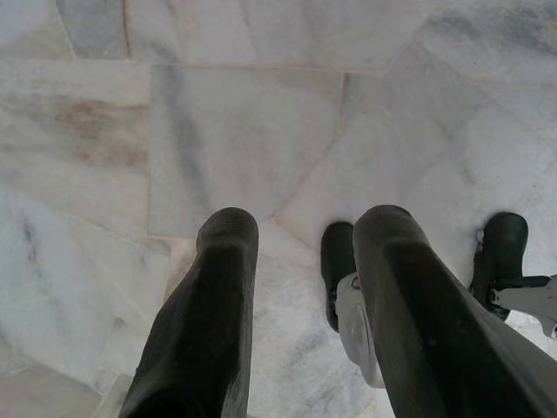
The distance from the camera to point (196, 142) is 25 in.
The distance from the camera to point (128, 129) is 25 in.
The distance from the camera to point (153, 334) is 3 in.
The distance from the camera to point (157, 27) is 24 in.
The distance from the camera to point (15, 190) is 26 in.
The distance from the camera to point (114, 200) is 26 in.
